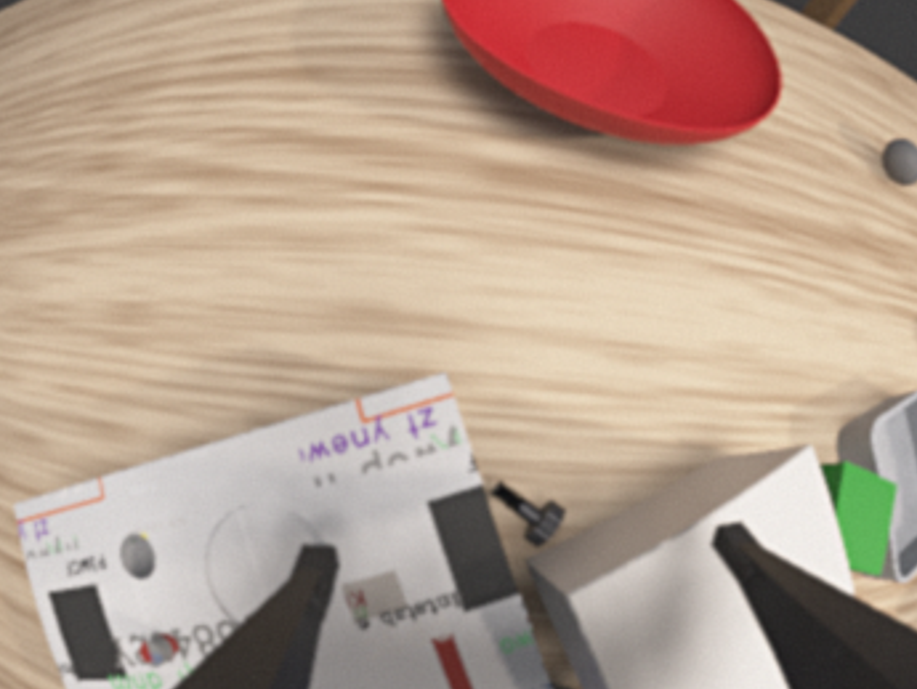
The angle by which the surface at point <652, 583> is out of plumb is 90 degrees.
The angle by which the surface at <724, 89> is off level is 39 degrees.
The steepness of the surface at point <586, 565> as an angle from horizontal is 90 degrees.
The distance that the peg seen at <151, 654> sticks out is 1.2 cm.
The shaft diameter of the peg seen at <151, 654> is 1.0 cm.
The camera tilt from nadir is 16 degrees.
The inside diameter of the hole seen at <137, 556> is 1.7 cm.
